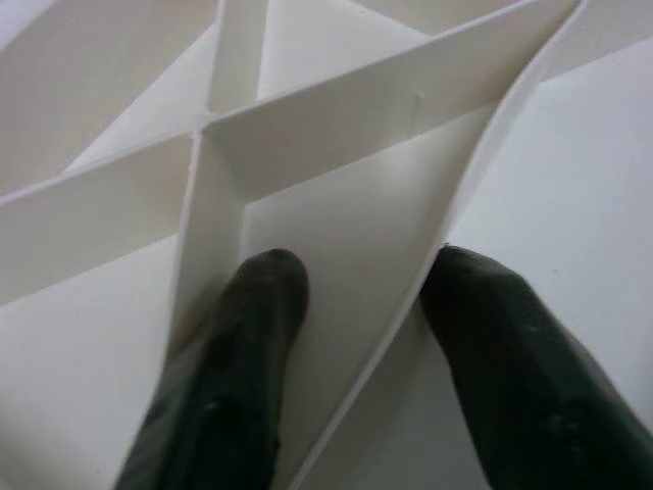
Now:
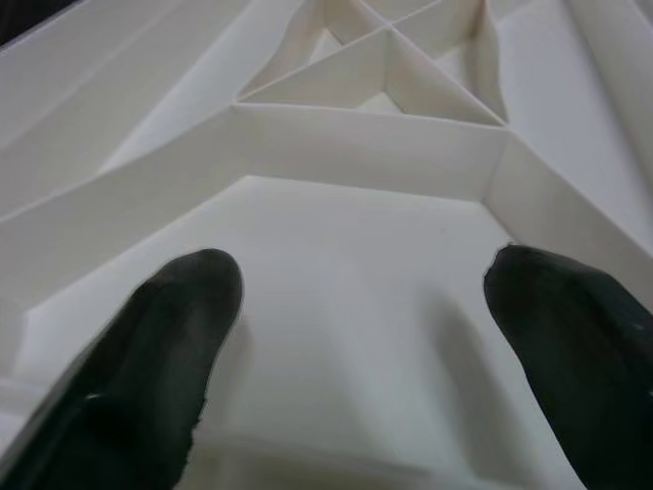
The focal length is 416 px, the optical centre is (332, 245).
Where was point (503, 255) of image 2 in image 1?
on the gripper
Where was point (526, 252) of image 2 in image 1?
on the gripper
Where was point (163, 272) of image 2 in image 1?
on the gripper
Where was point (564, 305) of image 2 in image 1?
on the gripper
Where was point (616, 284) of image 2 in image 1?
on the gripper
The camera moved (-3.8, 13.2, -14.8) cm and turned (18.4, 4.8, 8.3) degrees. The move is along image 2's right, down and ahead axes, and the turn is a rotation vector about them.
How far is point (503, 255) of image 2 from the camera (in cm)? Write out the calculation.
Match in image 1: it moves with the camera, so can't triangulate
Depth ~ 9.7 cm
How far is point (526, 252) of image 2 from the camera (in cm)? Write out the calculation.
Match in image 1: it moves with the camera, so can't triangulate
Depth ~ 8.9 cm
